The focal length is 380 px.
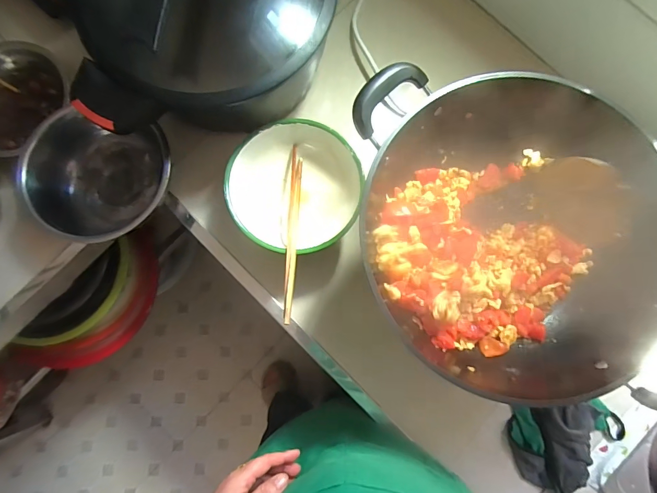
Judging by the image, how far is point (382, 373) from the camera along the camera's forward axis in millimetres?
659

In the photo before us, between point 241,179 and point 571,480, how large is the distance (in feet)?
1.981

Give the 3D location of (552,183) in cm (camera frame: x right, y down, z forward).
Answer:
(28.5, -8.0, 48.3)

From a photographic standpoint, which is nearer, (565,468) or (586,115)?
(586,115)

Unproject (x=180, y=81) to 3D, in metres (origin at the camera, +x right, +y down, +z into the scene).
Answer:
(-0.186, -0.207, 0.476)

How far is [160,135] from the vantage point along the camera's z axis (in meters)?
0.531

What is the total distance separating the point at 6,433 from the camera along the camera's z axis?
1.140 m

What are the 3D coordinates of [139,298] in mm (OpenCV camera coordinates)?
(-451, 125, 907)

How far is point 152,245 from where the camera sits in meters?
0.897

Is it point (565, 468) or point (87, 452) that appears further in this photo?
point (87, 452)

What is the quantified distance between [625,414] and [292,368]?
88.8 centimetres

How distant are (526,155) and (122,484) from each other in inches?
56.19

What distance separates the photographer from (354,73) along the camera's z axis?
619 millimetres

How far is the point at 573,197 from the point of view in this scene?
47.3 centimetres

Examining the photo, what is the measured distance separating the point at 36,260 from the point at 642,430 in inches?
37.59

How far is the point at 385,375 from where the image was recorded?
65.6 centimetres

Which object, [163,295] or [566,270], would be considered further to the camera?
[163,295]

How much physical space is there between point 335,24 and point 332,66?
0.074 metres

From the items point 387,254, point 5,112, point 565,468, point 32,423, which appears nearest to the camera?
point 387,254

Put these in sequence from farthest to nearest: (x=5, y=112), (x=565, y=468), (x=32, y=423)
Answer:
(x=32, y=423) > (x=5, y=112) > (x=565, y=468)

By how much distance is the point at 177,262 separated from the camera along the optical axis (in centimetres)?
122.9

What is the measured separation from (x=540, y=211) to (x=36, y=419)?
4.900 feet

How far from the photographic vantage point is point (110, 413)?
3.980 ft
